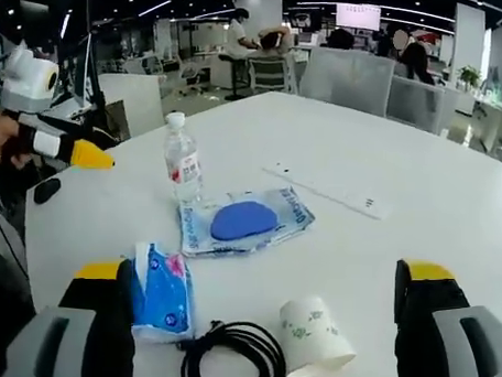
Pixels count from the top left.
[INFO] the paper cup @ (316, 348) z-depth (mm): 159
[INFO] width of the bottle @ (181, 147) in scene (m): 0.05
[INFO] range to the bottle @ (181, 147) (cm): 37
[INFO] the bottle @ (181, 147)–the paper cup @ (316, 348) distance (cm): 34
